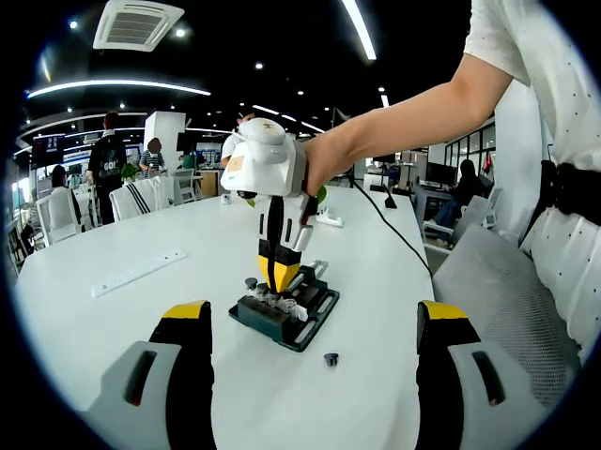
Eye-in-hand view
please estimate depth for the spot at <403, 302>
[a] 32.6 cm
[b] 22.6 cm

[a]

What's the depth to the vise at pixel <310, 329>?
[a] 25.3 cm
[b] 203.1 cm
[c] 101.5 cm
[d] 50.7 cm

[a]

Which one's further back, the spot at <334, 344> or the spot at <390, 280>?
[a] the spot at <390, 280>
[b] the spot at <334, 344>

[a]

